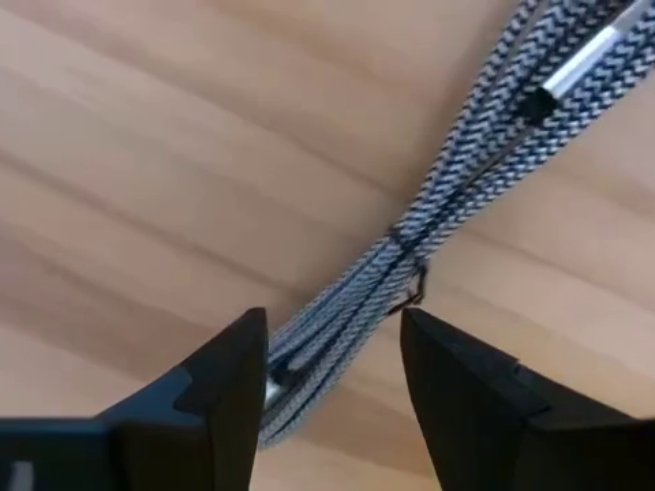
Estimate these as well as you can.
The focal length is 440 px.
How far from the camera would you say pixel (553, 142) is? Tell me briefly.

The camera is separated from pixel (553, 142) by 4.3 inches.

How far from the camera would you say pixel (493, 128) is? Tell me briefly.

The camera is separated from pixel (493, 128) by 4.3 inches.

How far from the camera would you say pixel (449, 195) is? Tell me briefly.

The camera is separated from pixel (449, 195) by 4.5 inches.

